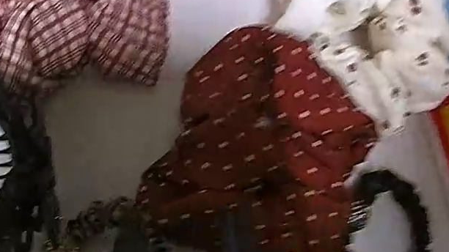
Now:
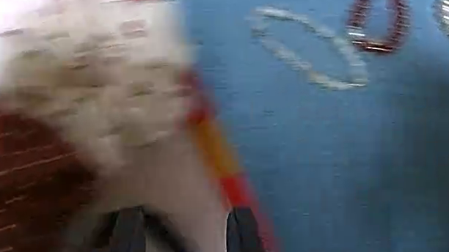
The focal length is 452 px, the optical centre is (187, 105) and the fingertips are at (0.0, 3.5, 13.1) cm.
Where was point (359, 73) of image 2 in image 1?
out of view
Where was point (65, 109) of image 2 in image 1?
[355, 64]
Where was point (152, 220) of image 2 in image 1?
[396, 186]
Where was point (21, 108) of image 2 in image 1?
[318, 55]
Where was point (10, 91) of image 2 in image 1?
[308, 36]
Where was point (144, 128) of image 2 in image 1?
[422, 97]
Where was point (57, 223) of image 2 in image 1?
[348, 173]
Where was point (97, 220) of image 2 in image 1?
[354, 179]
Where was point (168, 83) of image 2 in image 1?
[443, 60]
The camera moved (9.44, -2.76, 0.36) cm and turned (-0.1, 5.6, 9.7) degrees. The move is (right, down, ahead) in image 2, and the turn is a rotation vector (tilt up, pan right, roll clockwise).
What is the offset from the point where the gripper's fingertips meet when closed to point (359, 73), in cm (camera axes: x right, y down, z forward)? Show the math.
Same point in image 1: out of view, so can't triangulate
Depth by eye ≈ 25.1 cm
Right of the camera ≈ 10.1 cm
Down from the camera ≈ -1.9 cm
Offset = (right, down, depth) − fingertips = (10.1, -1.9, 25.1) − (0.0, 3.5, 13.1) = (10.1, -5.4, 12.0) cm
Between the fingers? no
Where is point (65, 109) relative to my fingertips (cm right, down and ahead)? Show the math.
Same point in image 1: (355, 64)
Lens distortion: small
Corrected for the turn = (355, 64) rotated by (0.1, -5.6, -9.7) degrees = (298, 41)
Shift in x = 298 − 65 = 233 px
Pixels from centre = 298 − 187 = 111 px
Depth = (focal length × move right − pixels from centre × move ahead) / shift = (452 × 9.44 − 111 × 0.36) / 233 = (4266.88 − 39.96) / 233 = 4226.92 / 233 = 18.1 cm
Right of the camera = (x − centre x) × depth / focal length = (65 − 187) × 18.1 / 452 = -4.9 cm
Down from the camera = (y − centre y) × depth / focal length = (109 − 105) × 18.1 / 452 = 0.2 cm
Offset = (right, down, depth) − fingertips = (-4.9, 0.2, 18.1) − (0.0, 3.5, 13.1) = (-4.9, -3.3, 5.0) cm
Between the fingers? no
